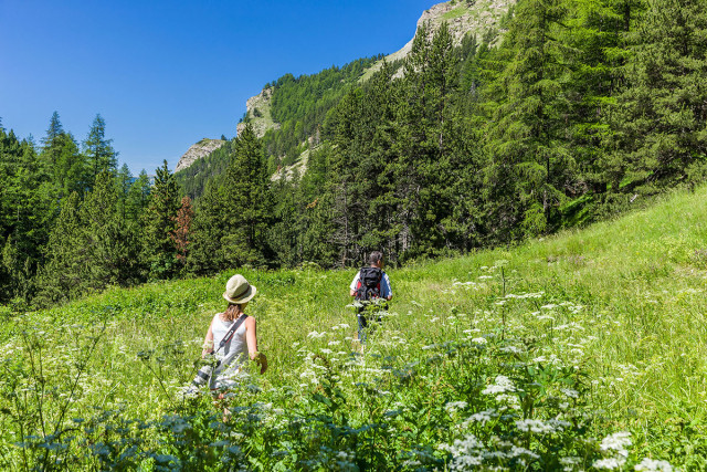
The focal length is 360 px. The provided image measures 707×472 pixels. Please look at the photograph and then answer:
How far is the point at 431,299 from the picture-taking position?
925 centimetres

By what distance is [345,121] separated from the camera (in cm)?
3647

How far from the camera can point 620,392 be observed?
3.18m

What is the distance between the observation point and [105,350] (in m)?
6.93

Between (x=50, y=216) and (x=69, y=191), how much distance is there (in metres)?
7.33

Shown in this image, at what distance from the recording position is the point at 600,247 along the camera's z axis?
11195 millimetres

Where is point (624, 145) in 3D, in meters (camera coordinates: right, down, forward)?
(13.66, -4.56, 18.16)

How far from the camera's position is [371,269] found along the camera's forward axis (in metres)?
6.71

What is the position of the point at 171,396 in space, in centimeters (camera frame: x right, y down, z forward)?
(-195, 172, 388)

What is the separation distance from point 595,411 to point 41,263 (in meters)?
63.1

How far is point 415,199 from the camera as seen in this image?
27.2 metres

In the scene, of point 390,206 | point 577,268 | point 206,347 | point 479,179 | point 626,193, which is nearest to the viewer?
point 206,347

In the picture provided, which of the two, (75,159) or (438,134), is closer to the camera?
(438,134)

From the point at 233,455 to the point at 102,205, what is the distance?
4610 cm

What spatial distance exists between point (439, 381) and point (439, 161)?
81.9ft

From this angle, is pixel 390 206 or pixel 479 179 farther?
pixel 390 206

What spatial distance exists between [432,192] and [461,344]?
80.8ft

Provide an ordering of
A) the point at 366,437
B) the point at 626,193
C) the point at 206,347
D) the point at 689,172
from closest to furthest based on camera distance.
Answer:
the point at 366,437, the point at 206,347, the point at 689,172, the point at 626,193

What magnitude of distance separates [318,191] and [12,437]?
209 ft

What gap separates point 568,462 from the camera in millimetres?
1486

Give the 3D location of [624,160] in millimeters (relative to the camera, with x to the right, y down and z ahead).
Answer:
(13165, -3647, 17500)

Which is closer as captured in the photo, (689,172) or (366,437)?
(366,437)

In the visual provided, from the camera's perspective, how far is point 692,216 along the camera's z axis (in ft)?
33.5
